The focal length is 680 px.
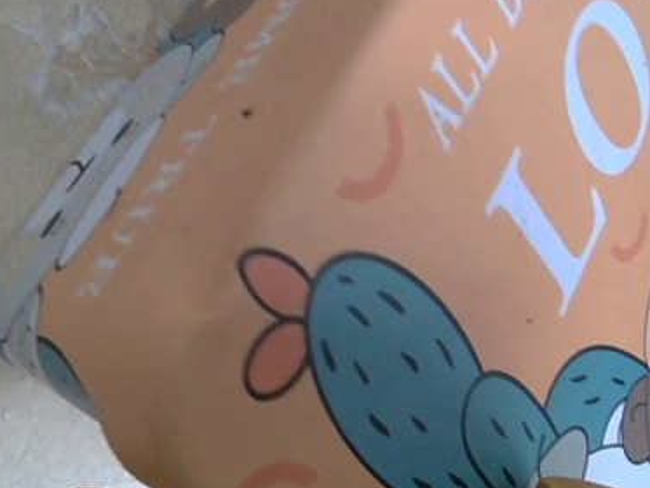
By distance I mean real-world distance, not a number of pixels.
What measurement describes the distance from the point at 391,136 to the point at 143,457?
3.9 cm

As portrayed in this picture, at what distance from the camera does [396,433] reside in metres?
0.074

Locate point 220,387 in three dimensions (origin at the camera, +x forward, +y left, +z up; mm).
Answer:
(60, 9, -13)

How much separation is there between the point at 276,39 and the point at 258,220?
2.4 cm

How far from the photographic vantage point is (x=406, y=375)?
0.074 m

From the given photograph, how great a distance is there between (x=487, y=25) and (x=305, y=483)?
55 millimetres

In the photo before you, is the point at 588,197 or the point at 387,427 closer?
the point at 387,427

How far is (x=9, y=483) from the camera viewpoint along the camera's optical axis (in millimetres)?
117

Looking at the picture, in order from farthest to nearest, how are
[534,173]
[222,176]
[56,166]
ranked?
[56,166] > [534,173] > [222,176]

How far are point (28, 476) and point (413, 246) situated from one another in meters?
0.089

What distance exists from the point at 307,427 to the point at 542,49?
5.6 centimetres

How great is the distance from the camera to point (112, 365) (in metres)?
0.062

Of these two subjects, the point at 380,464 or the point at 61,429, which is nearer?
the point at 380,464

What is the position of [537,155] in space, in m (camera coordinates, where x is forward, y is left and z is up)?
(0.087, -0.027, 0.011)

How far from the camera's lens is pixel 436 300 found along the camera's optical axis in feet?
0.251

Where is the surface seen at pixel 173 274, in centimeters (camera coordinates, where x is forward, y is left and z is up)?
(6.2, 1.4, -0.3)

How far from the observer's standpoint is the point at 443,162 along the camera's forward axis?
0.076 metres

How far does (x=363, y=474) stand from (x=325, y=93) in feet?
0.130

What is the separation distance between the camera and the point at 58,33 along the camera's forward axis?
11.9 cm

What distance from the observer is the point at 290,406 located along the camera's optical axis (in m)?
0.064

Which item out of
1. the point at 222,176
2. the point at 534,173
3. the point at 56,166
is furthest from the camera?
the point at 56,166

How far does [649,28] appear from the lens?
0.104 meters
